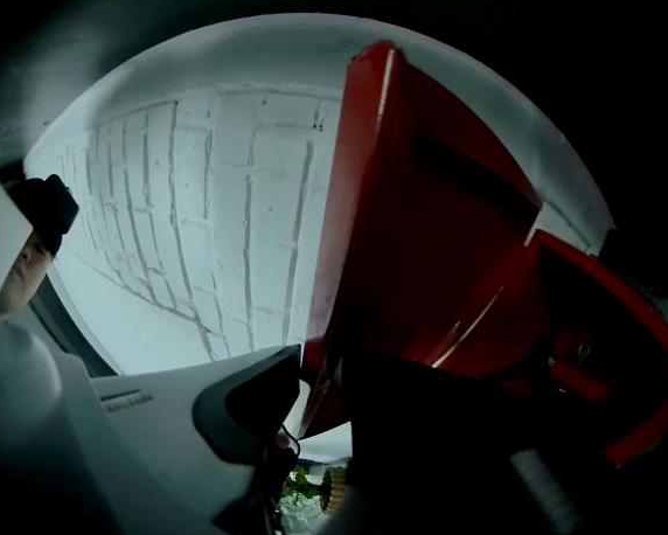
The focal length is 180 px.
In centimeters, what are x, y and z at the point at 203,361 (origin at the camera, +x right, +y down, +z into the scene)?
(-36.6, 26.8, 39.3)

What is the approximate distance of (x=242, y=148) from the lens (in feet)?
0.52

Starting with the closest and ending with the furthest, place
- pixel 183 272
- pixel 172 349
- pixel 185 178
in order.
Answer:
pixel 185 178
pixel 183 272
pixel 172 349

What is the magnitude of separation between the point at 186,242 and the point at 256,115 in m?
0.20

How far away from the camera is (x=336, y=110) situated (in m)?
0.14

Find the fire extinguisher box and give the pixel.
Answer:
(606,355)

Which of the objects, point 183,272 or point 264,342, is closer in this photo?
point 183,272

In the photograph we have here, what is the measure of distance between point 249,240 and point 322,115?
0.17m

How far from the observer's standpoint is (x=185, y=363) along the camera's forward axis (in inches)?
16.89

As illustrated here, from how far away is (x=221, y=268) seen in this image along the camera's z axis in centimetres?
23.7

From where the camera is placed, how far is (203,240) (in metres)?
0.22

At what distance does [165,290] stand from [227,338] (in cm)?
16.5

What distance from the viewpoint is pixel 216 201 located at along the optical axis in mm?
189

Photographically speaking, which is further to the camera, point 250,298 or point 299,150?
point 250,298

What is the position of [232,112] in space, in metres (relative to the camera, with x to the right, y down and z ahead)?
(-0.107, -0.167, 0.136)

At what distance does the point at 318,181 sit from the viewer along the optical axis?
17.5 centimetres

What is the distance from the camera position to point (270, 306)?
267mm

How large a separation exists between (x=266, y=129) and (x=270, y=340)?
1.091ft
